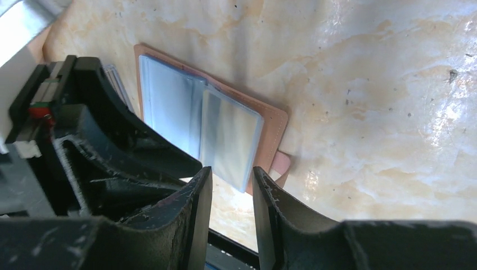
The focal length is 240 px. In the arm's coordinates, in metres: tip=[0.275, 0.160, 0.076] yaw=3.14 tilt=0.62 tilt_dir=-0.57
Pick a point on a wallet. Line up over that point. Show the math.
Wallet: pixel (224, 126)
Going straight down, the gripper lands at: (272, 128)
Offset right in the image ≈ -0.042 m
Offset up in the image ≈ -0.007 m
Image right, in the arm's axes = (cos(yaw), sin(yaw)) = (cos(3.14), sin(3.14)) = (-1.000, 0.002)
Image up, in the arm's axes = (-sin(yaw), cos(yaw)) = (-0.002, -1.000)
Move = offset right · image right + offset up · image up = -0.042 · (-1.000, 0.002) + (-0.007) · (-0.002, -1.000) = (0.042, 0.007) m
Target = tip + move = (0.275, 0.160) + (0.042, 0.007) = (0.317, 0.167) m
Length of the move = √(0.042² + 0.007²) = 0.043 m
Already lined up (within 0.02 m)? 0.043 ≥ 0.02, so no
